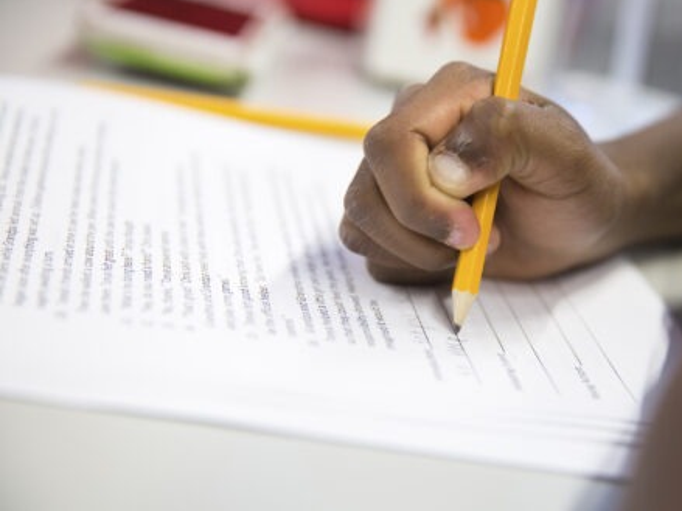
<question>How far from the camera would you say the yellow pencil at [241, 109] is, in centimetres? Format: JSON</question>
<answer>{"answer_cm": 75.9}</answer>
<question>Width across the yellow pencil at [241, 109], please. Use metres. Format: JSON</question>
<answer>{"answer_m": 0.008}</answer>
